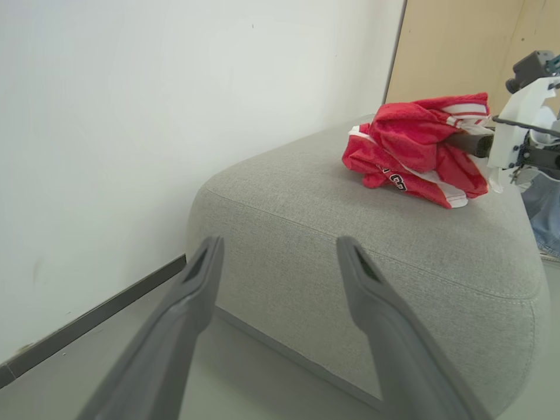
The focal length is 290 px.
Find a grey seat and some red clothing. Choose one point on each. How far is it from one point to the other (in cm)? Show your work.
Grey seat: pixel (380, 236), depth ≈ 38.3 cm
Red clothing: pixel (410, 142), depth ≈ 40.0 cm
Difference in the image plane ≈ 13.8 cm
Depth difference = 40.0 − 38.3 = 1.7 cm
Straight-line distance = √(difference in the image plane² + depth difference²) = √(13.8² + 1.7²) = 13.9 cm
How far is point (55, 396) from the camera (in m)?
0.482
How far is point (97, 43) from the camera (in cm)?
46.2
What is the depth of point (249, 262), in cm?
45.8
